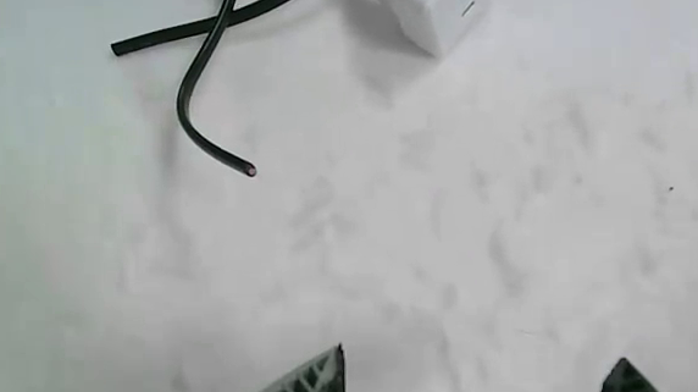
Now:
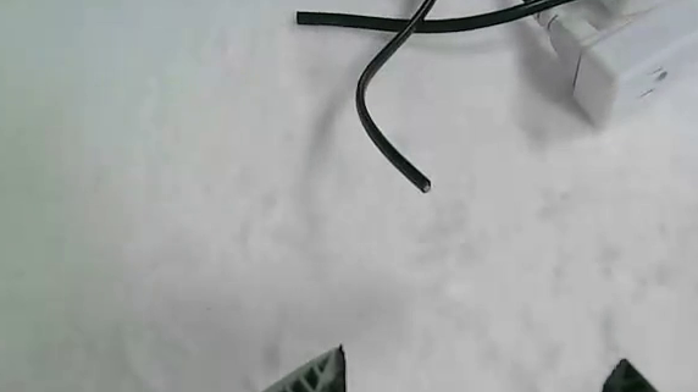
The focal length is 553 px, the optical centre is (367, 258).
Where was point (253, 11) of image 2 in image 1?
[69, 58]
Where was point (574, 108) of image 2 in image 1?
[410, 46]
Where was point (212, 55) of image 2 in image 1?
[43, 114]
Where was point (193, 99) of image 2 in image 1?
[36, 163]
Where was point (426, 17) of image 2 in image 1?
[235, 7]
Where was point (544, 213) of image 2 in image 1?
[407, 159]
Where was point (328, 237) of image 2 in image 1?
[202, 252]
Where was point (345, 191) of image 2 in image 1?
[206, 202]
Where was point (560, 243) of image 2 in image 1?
[430, 183]
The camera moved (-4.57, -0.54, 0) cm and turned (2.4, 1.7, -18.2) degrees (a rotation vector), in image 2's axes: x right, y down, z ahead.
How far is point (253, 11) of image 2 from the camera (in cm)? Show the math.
Match in image 1: (69, 58)
Lens distortion: small
With the camera's turn undone = (69, 58) rotated by (-2.4, -1.7, 18.2) degrees = (127, -4)
Disparity in x = 127 - 253 = -126 px
Pixels from centre = 127 - 367 = -240 px
Depth = (focal length × move right - pixels from centre × move ahead) / disparity = (553 × (-4.57) - (-240) × 0) / (-126) = (-2527.21 - 0) / (-126) = -2527.21 / (-126) = 20.1 cm
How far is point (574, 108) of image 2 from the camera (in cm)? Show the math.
Match in image 1: (410, 46)
Lens distortion: small
With the camera's turn undone = (410, 46) rotated by (-2.4, -1.7, 18.2) degrees = (453, 93)
Disparity in x = 453 - 574 = -121 px
Pixels from centre = 453 - 367 = 86 px
Depth = (focal length × move right - pixels from centre × move ahead) / disparity = (553 × (-4.57) - 86 × 0) / (-121) = (-2527.21 - 0) / (-121) = -2527.21 / (-121) = 20.9 cm
